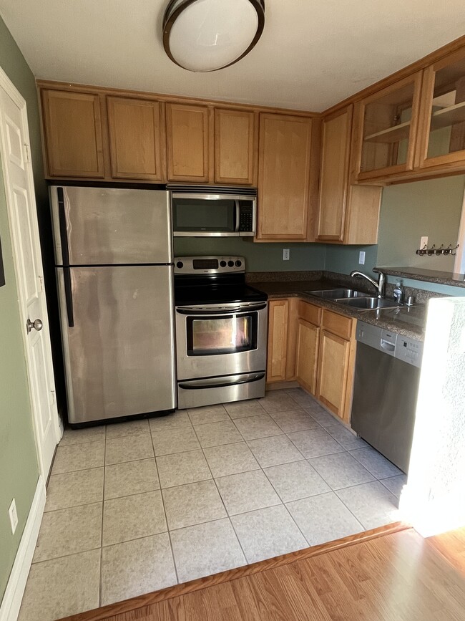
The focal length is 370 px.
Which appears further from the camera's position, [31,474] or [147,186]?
[147,186]

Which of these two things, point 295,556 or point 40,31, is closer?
point 295,556

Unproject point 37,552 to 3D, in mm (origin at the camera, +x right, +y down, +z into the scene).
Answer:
(-864, 1072, 1628)

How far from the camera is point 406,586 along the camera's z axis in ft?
4.88

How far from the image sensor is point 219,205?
10.4ft

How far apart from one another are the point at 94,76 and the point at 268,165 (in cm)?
143

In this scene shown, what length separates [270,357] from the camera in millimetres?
3158

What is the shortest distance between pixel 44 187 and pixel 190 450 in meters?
2.11

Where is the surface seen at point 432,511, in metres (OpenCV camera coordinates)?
(0.95, 0.96, 1.75)

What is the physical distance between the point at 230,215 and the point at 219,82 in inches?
37.8

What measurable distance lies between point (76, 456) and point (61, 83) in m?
2.51

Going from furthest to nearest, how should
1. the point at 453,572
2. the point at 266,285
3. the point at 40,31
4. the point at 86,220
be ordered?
the point at 266,285
the point at 86,220
the point at 40,31
the point at 453,572

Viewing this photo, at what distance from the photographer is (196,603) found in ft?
4.60

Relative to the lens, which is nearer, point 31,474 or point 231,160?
point 31,474

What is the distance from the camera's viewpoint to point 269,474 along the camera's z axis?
7.10 feet

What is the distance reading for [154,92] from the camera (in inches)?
107

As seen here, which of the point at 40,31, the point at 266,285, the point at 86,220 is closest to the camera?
the point at 40,31

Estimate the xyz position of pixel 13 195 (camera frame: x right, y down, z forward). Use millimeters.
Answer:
(-1029, -539, 1729)

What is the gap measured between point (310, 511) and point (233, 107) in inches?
113

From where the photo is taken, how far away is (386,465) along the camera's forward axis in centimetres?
226

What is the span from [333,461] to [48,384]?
185 centimetres

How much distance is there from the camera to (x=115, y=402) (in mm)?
2648

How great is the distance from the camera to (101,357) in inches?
100
